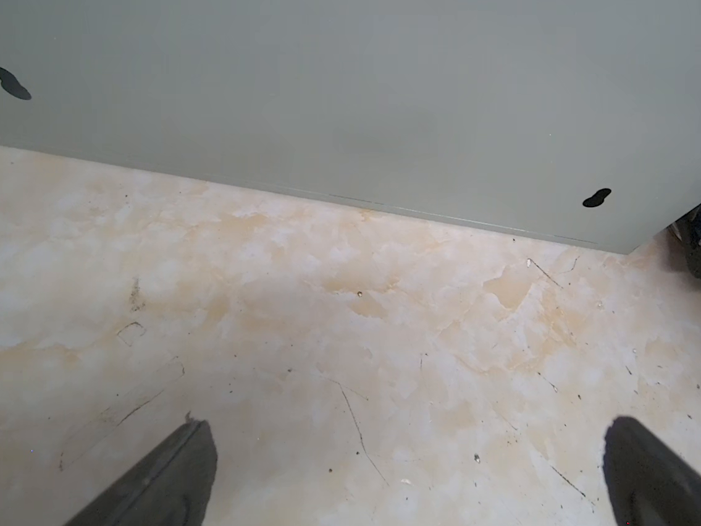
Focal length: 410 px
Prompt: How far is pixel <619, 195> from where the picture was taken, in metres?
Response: ~0.270 m.

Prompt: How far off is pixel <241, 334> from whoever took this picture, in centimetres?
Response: ~28.7 cm.

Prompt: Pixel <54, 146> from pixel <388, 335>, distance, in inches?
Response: ~10.4 in.

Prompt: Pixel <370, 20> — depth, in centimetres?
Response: ~18.3 cm.

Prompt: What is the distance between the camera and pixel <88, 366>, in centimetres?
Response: ~27.3 cm.

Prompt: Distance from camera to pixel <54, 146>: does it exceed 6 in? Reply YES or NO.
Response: YES.

